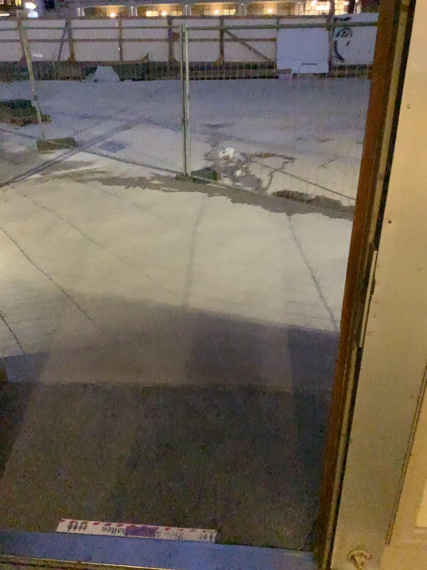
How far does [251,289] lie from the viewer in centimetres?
329

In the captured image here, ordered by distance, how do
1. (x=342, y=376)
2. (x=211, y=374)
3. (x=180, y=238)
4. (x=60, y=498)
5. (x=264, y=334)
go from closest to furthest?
(x=342, y=376) → (x=60, y=498) → (x=211, y=374) → (x=264, y=334) → (x=180, y=238)

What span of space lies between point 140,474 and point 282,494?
1.75 feet

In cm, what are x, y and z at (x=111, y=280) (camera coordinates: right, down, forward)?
(-75, 1, 349)

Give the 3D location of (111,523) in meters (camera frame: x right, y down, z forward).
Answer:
(-0.34, 0.83, 1.60)

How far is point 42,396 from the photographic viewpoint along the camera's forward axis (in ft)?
7.25

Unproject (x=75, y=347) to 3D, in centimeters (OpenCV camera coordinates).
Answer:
(-76, 38, 261)

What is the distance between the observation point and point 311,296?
3164 millimetres

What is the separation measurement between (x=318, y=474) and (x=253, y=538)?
360 mm

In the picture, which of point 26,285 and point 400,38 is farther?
point 26,285

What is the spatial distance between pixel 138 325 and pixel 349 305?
6.37 ft

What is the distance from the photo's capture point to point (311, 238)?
4.20 metres

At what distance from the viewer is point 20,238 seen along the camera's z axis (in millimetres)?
4453

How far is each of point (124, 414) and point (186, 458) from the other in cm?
39

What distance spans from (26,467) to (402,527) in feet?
4.43

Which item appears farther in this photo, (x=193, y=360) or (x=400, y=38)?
(x=193, y=360)

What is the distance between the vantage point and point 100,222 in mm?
4840

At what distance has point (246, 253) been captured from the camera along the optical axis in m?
3.92

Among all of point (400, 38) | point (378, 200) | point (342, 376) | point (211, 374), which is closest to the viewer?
point (400, 38)

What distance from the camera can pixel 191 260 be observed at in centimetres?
383

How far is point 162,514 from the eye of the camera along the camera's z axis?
5.33 ft

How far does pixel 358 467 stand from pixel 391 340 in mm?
370

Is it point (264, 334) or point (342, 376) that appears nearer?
point (342, 376)
